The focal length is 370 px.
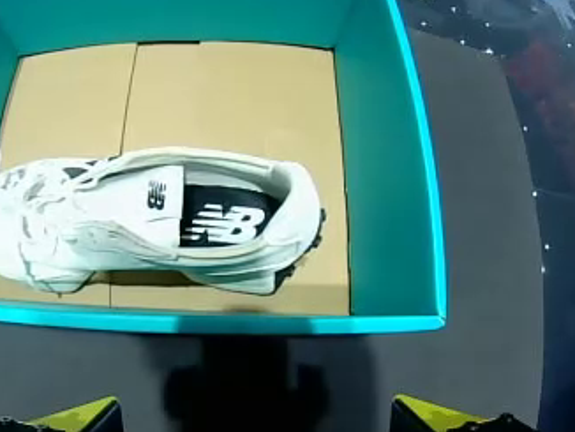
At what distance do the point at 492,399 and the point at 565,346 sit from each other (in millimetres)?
156

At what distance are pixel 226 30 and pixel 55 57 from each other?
189 millimetres

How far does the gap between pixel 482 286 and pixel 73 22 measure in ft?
1.676

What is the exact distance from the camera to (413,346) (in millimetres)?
333

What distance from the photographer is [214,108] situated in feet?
1.135

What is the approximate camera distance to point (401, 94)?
0.246 metres

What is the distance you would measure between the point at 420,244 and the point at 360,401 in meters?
0.177

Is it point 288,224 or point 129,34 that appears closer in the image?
point 288,224

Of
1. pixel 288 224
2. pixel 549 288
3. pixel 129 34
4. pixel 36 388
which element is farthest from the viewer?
pixel 549 288

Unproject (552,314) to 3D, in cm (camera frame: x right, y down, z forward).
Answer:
(35.0, 11.2, 38.6)

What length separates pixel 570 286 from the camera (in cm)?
40.5

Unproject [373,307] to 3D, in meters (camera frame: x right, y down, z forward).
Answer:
(0.067, 0.070, 0.280)

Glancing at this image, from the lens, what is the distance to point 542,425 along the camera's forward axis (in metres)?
0.345

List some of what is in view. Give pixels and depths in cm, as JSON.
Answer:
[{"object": "white shoe", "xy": [141, 216], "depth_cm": 21.4}]

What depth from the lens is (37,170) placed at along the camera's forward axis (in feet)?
0.750

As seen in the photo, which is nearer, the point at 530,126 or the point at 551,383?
the point at 551,383

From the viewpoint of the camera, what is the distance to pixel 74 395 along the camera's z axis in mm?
259

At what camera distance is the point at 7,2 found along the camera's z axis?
0.244 meters
